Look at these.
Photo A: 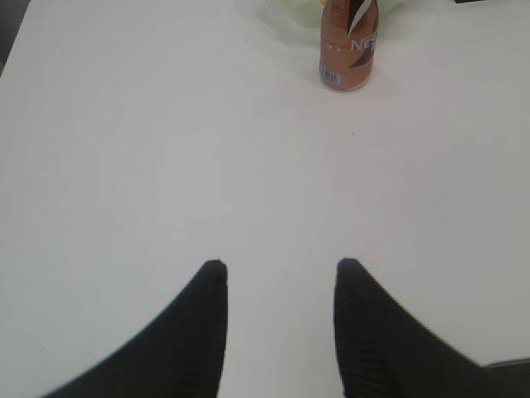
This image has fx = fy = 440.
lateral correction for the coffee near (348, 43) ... right
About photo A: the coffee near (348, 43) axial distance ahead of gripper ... 35.1 cm
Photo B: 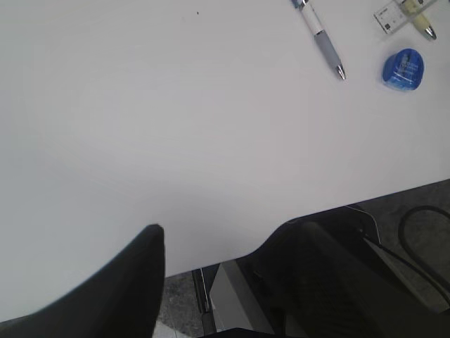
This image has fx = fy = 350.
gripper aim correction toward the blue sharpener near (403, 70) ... right by 18.2 cm, then up by 2.7 cm
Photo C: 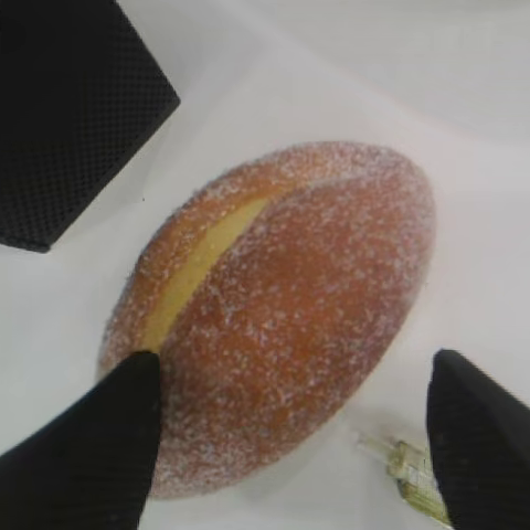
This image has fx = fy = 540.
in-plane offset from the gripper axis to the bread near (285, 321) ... left by 0.2 cm, then up by 1.8 cm
